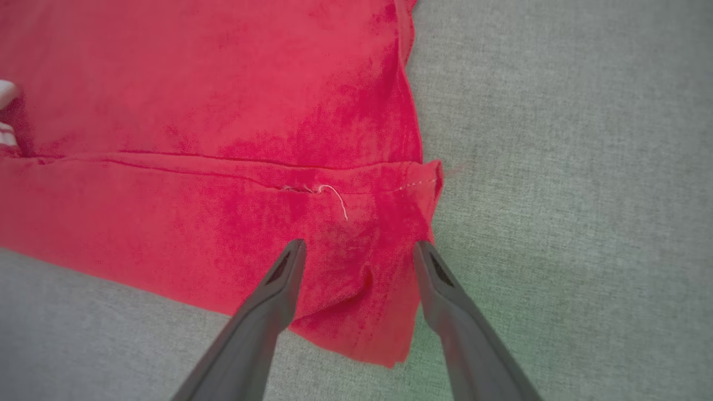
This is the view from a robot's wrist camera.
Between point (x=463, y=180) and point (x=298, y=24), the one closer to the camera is point (x=463, y=180).
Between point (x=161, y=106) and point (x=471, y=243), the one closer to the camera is point (x=471, y=243).
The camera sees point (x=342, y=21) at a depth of 150 millimeters.
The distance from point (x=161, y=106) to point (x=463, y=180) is 171 millimeters.
